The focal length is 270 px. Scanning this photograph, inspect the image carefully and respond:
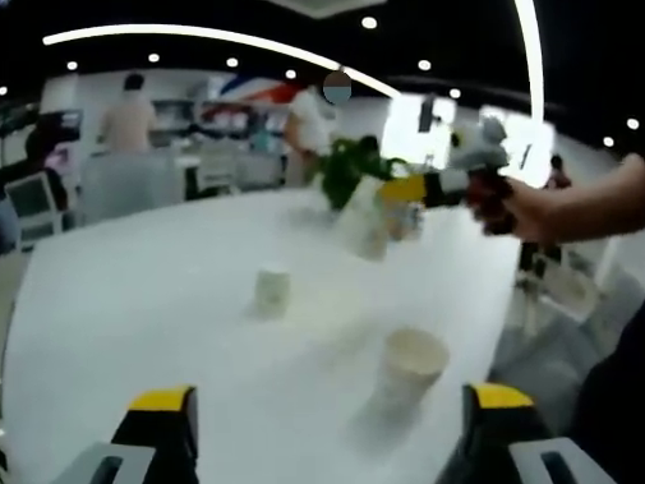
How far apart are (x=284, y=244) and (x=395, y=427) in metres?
0.563

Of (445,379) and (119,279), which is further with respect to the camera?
(119,279)

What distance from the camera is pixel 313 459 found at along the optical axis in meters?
0.217

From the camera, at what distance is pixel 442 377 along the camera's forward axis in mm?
343

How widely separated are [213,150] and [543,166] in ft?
16.793

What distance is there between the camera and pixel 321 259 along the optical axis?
68.3cm

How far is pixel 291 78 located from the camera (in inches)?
207.01

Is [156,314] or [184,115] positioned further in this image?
[184,115]

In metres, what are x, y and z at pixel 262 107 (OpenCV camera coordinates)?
(-1.234, -2.830, 5.109)

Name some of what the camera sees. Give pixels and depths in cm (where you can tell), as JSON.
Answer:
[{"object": "cup", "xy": [368, 227], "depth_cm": 29.6}, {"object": "monitor", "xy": [30, 196]}]

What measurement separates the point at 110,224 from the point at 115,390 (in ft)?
2.618

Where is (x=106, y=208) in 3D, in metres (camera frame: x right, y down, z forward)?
(-0.858, -0.162, 0.830)

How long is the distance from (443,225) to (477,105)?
456.9 cm

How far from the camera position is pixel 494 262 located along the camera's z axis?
851 millimetres

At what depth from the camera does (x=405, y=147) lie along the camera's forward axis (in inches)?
205.39

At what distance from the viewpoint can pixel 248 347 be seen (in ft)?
1.200

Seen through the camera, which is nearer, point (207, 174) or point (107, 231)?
point (107, 231)

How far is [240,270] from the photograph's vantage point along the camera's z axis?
583 mm
